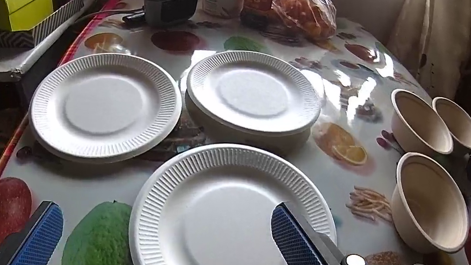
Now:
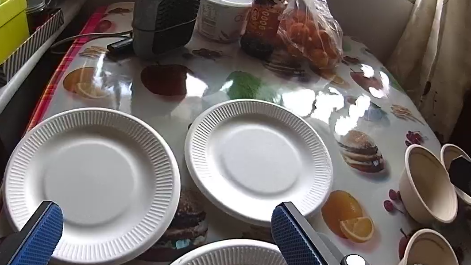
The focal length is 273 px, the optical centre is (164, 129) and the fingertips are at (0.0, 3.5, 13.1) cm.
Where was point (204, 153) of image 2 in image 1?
[203, 85]
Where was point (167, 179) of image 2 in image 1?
[170, 100]
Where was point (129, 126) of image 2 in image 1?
[140, 64]
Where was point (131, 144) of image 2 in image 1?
[141, 78]
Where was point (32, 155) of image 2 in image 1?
[56, 85]
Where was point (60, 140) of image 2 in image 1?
[80, 76]
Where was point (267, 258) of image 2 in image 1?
[260, 161]
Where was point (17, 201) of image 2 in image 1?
[42, 116]
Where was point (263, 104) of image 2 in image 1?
[256, 54]
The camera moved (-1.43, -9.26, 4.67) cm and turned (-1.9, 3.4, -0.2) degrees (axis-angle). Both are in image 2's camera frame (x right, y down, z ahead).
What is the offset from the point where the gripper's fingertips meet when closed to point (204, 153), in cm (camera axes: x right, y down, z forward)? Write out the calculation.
Same point in image 1: (203, 85)
Lens distortion: small
Without the rotation = (203, 85) rotated by (1.9, -3.4, 0.2) degrees = (187, 76)
Disparity in y = 76 - 153 = -77 px
Pixels from centre = 76 - 129 = -53 px
Depth = (focal length · move down - pixels from centre · move ahead) / disparity = (273 · (-9.26) - (-53) · 4.67) / (-77) = (-2527.98 - (-247.51)) / (-77) = -2280.47 / (-77) = 29.6 cm
Right of the camera = (x - centre x) · depth / focal length = (204 - 164) · 29.6 / 273 = 4.3 cm
Down from the camera = (y - centre y) · depth / focal length = (153 - 129) · 29.6 / 273 = 2.6 cm
Offset = (right, down, depth) - fingertips = (4.3, 2.6, 29.6) - (0.0, 3.5, 13.1) = (4.3, -0.9, 16.5) cm
Between the fingers? no
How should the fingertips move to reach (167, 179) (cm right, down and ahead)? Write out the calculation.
Same point in image 1: (170, 100)
Lens distortion: small
Without the rotation = (170, 100) rotated by (1.9, -3.4, 0.2) degrees = (154, 91)
Disparity in y = 91 - 179 = -88 px
Pixels from centre = 91 - 129 = -38 px
Depth = (focal length · move down - pixels from centre · move ahead) / disparity = (273 · (-9.26) - (-38) · 4.67) / (-88) = (-2527.98 - (-177.46)) / (-88) = -2350.52 / (-88) = 26.7 cm
Right of the camera = (x - centre x) · depth / focal length = (167 - 164) · 26.7 / 273 = 0.3 cm
Down from the camera = (y - centre y) · depth / focal length = (179 - 129) · 26.7 / 273 = 4.9 cm
Offset = (right, down, depth) - fingertips = (0.3, 4.9, 26.7) - (0.0, 3.5, 13.1) = (0.3, 1.4, 13.6) cm
Between the fingers? no
